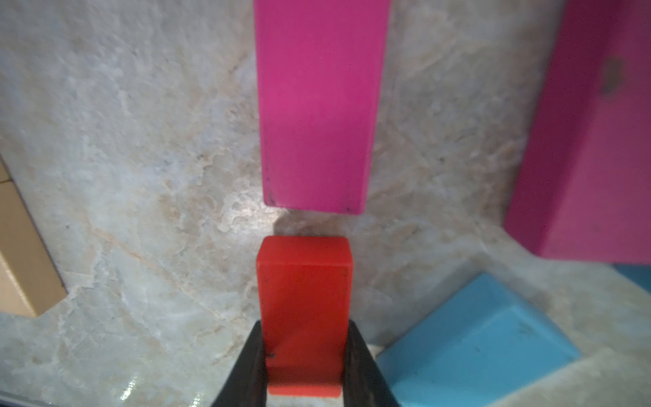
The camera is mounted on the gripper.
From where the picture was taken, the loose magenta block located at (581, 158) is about 5cm away.
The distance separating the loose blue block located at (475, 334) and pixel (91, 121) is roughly 15cm.
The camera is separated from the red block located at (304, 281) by 7cm.
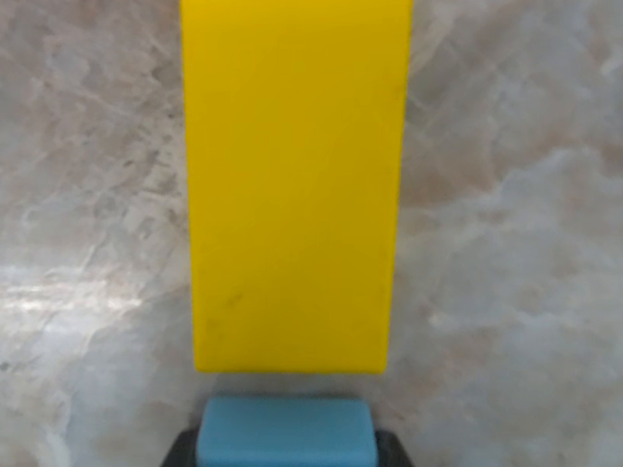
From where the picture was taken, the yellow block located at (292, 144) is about 7cm away.
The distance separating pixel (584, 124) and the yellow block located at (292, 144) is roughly 5cm.
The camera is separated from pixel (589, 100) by 8cm.
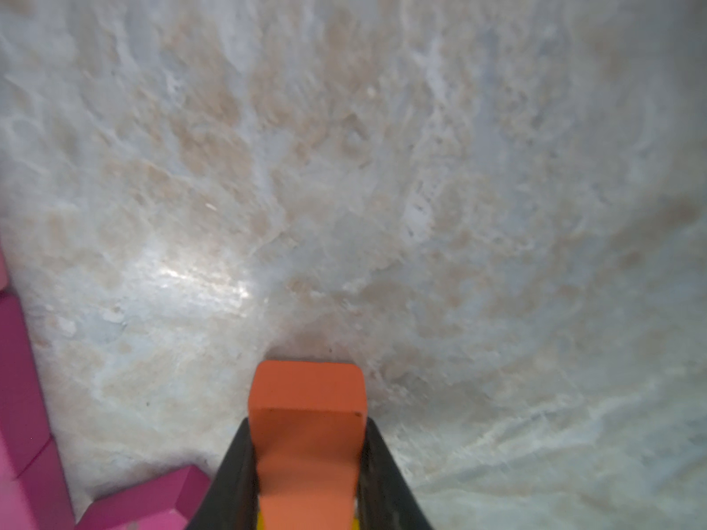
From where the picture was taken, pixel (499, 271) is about 8cm away.
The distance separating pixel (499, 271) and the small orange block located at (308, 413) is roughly 6cm.
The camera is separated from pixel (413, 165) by 7cm.
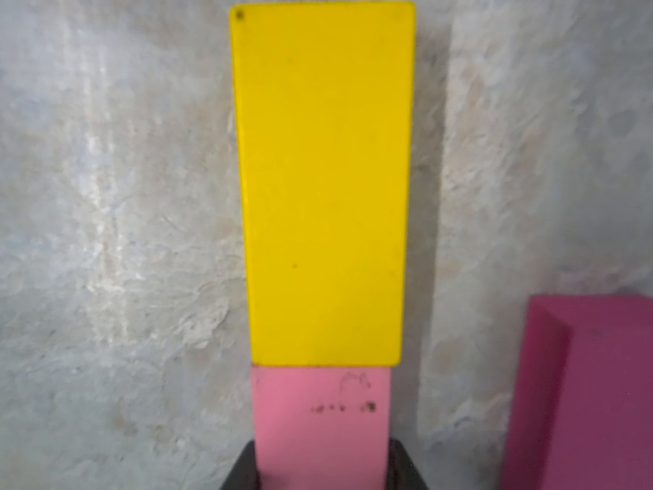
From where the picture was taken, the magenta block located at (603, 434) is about 8cm away.
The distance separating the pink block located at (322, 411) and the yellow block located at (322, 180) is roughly 4cm.
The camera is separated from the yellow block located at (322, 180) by 7cm.
